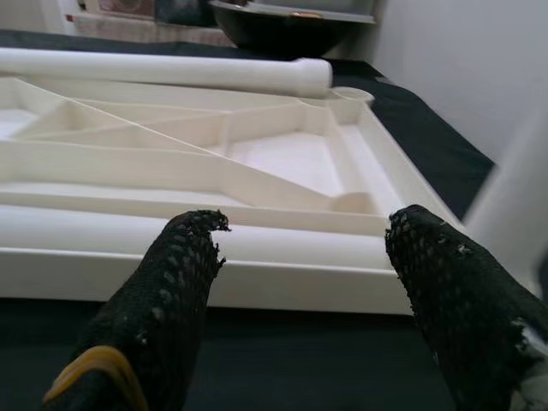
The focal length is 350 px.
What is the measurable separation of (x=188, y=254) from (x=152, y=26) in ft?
3.857

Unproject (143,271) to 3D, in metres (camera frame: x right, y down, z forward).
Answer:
(-0.026, 0.013, 0.068)

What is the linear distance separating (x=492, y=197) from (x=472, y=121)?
0.345 m

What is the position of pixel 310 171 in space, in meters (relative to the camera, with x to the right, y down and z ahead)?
(0.036, -0.030, 0.339)

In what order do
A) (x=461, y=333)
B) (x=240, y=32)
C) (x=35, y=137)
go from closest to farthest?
(x=461, y=333), (x=35, y=137), (x=240, y=32)

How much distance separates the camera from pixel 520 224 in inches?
7.00

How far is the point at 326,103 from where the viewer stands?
1.473 ft

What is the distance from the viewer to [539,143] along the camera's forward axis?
16.3cm

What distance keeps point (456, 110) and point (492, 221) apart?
38.0 cm

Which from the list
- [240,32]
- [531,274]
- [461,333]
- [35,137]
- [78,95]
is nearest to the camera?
[461,333]

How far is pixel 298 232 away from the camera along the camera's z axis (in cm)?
19.3

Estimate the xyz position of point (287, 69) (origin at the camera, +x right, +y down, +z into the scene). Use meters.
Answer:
(0.017, -0.168, 0.437)

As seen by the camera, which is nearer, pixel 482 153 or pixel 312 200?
pixel 312 200

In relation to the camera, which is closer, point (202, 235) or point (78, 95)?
point (202, 235)

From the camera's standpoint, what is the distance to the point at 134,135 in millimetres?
299

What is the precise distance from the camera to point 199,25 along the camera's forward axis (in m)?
1.067

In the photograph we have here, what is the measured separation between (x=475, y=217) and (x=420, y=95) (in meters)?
0.475

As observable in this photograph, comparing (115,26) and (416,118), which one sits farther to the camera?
(115,26)

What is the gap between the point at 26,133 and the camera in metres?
0.285

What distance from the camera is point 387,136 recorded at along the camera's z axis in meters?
0.360

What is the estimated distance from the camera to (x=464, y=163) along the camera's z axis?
0.391m

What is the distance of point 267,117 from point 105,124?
17.0 cm

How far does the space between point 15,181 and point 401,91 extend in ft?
1.994
